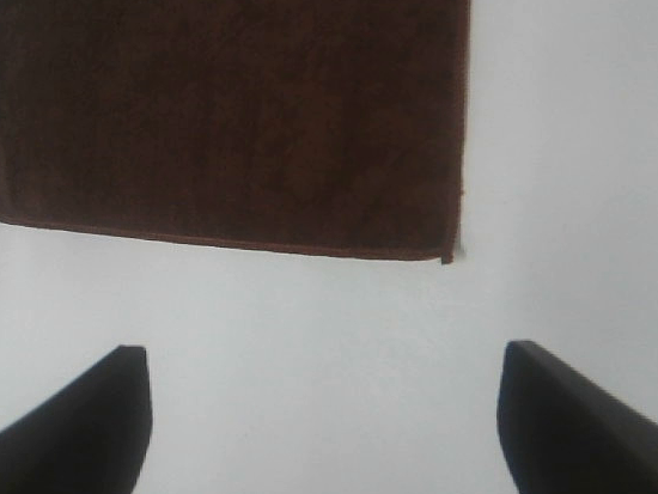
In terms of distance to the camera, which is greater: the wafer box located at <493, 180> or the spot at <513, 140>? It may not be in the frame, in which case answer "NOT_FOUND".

NOT_FOUND

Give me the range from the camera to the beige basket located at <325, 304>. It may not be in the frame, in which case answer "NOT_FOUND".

NOT_FOUND

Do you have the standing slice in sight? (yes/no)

No.

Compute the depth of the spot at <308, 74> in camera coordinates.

30.6 cm.

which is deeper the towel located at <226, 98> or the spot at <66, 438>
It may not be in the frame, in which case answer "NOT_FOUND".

The towel located at <226, 98>.

